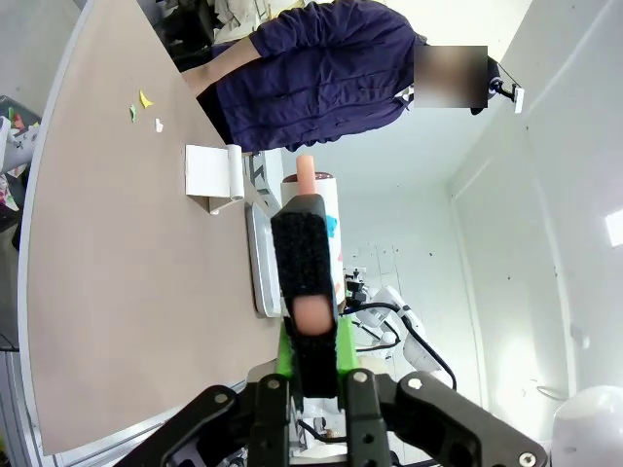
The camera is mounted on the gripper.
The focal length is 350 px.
Say whether the point at column 238, row 14 sits closer to the lens than the point at column 415, row 281 does. Return a boolean. True
Depth to the point at column 292, row 334, please. [meters] Number only. 0.13
distance the point at column 355, row 150 and the point at column 475, row 217
[meters] Number only. 1.55
Straight-line distance, the point at column 523, row 310 to the point at column 292, row 334 (meters)? Number only. 3.32
Please estimate how far the point at column 575, row 276 lies from the point at column 238, row 14. [meters] Number only. 3.40
How far off is the point at column 355, row 150 from whoever took this picture (meters)? Number only. 3.51
